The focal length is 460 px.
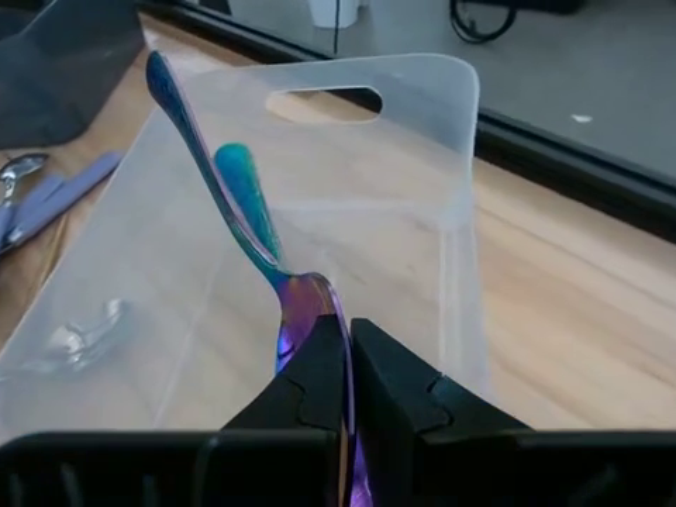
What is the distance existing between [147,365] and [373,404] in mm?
162

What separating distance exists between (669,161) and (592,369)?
1502 millimetres

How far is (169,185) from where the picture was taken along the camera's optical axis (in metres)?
0.296

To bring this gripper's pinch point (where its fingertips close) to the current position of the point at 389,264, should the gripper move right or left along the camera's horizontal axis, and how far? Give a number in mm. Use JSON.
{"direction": "right", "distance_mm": 22}

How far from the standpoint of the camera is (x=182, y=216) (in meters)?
0.276

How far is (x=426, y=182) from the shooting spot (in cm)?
27.0

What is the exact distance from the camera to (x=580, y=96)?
161.3 cm

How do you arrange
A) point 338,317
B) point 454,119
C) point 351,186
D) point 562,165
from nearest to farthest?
point 338,317 < point 454,119 < point 562,165 < point 351,186

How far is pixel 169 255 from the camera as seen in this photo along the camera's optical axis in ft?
0.838

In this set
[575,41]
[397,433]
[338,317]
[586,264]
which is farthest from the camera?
[575,41]

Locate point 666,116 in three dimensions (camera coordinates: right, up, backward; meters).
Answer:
(1.039, 0.435, -1.501)

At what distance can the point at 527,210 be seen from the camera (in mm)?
248

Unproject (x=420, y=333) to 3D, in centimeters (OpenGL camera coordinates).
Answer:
(3.7, -3.6, -20.8)

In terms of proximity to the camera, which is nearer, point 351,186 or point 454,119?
point 454,119

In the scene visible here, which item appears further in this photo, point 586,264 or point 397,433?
point 586,264

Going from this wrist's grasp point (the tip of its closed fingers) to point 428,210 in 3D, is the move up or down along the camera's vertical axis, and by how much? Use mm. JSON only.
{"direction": "up", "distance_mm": 43}

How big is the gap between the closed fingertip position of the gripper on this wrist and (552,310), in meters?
0.135

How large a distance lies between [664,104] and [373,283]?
68.58 inches

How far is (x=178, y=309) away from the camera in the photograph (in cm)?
23.1

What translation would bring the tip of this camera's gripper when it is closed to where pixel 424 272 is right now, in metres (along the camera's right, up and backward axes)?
(0.039, 0.010, -0.120)

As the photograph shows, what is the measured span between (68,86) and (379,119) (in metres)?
0.231

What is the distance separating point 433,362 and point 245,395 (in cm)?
8.2

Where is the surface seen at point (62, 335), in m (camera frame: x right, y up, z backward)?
(-0.134, -0.040, -0.213)

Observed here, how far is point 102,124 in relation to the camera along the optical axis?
354 mm

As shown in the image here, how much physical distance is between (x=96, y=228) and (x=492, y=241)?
233 mm

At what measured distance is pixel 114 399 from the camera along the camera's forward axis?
20.2cm

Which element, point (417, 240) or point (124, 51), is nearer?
point (417, 240)
